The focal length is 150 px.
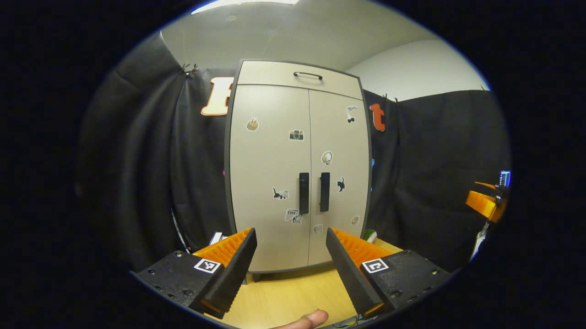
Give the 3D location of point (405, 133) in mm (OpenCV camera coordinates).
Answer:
(903, -308, 881)

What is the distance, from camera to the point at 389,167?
3.102 feet

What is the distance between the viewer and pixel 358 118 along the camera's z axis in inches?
18.56

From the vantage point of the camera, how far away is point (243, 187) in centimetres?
39.2

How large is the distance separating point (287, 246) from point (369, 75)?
278.9 cm

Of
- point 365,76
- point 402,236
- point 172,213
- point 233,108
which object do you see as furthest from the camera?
point 365,76

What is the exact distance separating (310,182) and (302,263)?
1.195 feet

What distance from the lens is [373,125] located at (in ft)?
2.969

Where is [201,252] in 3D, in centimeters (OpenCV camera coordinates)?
(-7.0, 7.5, 7.7)

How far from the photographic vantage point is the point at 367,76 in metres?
1.789

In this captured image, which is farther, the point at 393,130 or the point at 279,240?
the point at 393,130

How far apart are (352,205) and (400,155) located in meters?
0.853

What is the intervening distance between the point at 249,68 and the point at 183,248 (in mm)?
1067

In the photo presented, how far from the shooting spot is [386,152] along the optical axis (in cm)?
95.2

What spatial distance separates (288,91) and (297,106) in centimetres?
7.0

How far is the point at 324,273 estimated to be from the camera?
0.530 m

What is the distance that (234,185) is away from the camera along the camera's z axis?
38.8 cm

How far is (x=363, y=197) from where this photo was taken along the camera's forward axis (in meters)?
0.485

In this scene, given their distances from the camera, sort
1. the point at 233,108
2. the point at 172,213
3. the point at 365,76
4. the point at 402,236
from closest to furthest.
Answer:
1. the point at 233,108
2. the point at 172,213
3. the point at 402,236
4. the point at 365,76

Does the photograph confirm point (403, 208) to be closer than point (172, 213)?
No

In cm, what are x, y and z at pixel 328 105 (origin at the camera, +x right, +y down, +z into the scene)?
(12.0, -23.8, 44.4)

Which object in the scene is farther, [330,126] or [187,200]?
[187,200]

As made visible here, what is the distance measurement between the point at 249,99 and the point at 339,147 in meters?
0.332
